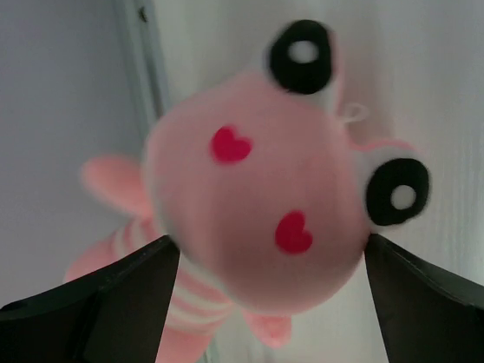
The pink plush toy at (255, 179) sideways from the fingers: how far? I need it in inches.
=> Roughly 0.2 inches left.
